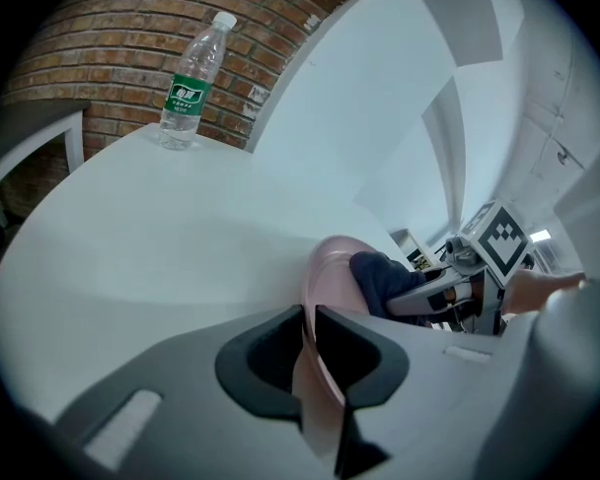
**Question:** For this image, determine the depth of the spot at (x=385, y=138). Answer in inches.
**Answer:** 15.8 in

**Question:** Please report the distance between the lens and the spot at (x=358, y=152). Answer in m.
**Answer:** 0.425 m

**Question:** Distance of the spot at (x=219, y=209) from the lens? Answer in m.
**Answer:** 0.171 m

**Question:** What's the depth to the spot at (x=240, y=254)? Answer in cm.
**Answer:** 14.9 cm

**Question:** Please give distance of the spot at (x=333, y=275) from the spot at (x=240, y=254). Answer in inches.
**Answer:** 4.4 in

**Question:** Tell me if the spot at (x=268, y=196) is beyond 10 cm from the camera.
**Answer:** Yes

